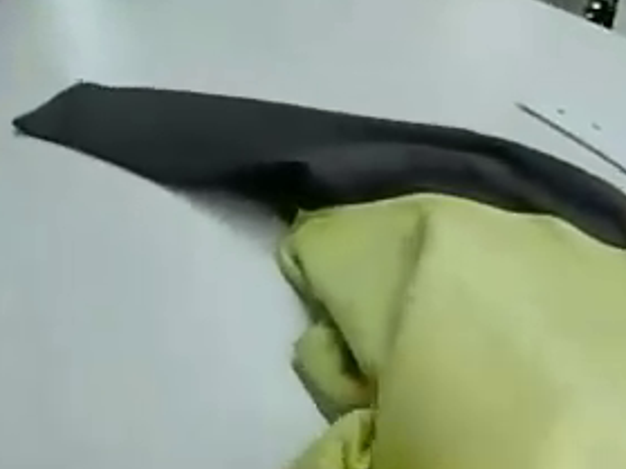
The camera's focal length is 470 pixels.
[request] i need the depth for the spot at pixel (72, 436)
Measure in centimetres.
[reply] The camera is 13.5 centimetres from the spot at pixel (72, 436).
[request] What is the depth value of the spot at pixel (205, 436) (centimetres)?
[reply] Maybe 14.0 centimetres.
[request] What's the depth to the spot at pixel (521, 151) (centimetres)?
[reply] The camera is 25.7 centimetres from the spot at pixel (521, 151).
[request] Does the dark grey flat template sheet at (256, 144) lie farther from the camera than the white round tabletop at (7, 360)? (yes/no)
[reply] yes
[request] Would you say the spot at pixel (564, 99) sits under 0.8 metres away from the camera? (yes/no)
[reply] yes
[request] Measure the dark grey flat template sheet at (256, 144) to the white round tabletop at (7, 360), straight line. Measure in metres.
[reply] About 0.186 metres, straight-line.
